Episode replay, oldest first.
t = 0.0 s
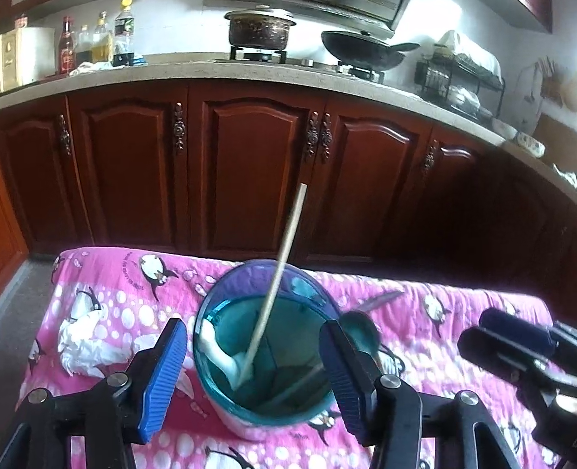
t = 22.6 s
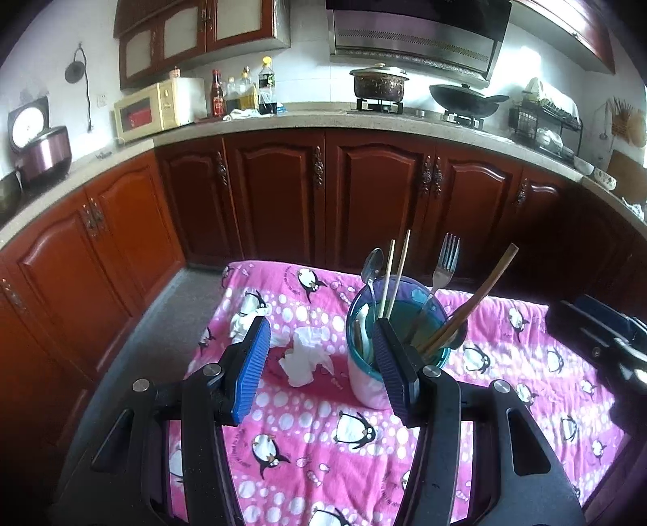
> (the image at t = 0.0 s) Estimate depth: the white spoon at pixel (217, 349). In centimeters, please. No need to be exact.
About 19 cm.
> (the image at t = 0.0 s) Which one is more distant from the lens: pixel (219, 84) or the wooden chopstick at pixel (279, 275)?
Pixel (219, 84).
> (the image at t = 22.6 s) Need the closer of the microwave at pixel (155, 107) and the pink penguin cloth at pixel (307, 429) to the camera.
The pink penguin cloth.
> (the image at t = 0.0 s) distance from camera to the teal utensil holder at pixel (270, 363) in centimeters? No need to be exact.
About 22 cm.
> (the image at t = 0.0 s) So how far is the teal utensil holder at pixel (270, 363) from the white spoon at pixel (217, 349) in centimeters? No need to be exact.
About 5 cm.
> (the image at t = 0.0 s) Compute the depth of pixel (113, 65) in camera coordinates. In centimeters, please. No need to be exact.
About 73 cm.
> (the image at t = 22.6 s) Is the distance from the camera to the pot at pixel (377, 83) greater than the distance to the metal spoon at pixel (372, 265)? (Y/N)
Y.
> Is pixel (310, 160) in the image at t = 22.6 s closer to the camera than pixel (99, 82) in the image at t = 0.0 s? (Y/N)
N.
